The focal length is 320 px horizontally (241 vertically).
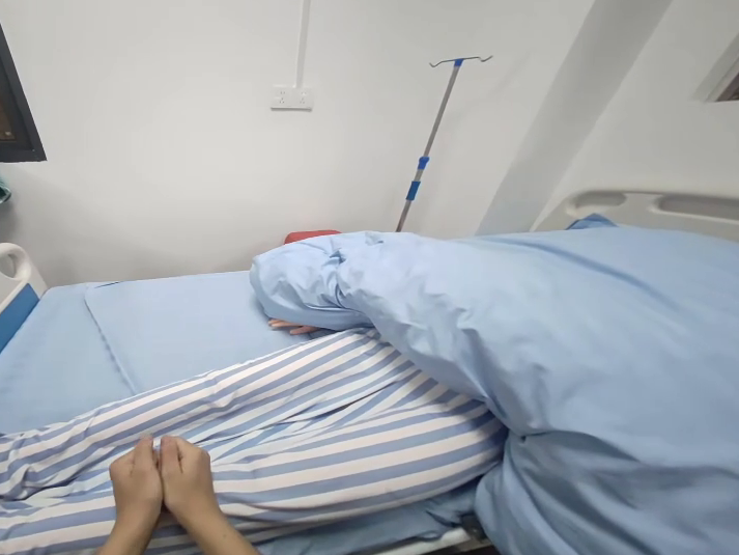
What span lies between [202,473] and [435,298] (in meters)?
0.44

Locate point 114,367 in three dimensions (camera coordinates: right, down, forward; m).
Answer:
(-0.525, 0.264, 0.553)

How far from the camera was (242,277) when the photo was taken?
3.384 ft

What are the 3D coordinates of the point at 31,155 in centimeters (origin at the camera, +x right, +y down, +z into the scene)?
(-121.9, -62.2, 82.5)

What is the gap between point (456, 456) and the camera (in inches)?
20.51

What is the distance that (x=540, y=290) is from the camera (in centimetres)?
57.8

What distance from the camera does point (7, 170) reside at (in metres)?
0.80

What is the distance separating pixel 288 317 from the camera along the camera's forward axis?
31.30 inches

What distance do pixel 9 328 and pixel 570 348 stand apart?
1087 mm

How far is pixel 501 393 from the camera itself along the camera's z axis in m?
0.49

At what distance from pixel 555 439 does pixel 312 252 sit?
54.7 cm

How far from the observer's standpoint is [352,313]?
0.73 meters

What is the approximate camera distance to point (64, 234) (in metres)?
0.96

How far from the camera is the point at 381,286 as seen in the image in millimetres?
600

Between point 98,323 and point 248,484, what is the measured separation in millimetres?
627

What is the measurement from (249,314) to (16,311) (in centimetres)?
64.8

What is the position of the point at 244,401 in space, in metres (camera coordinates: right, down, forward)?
(-0.210, 0.290, 0.536)

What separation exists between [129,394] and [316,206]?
1.17 metres
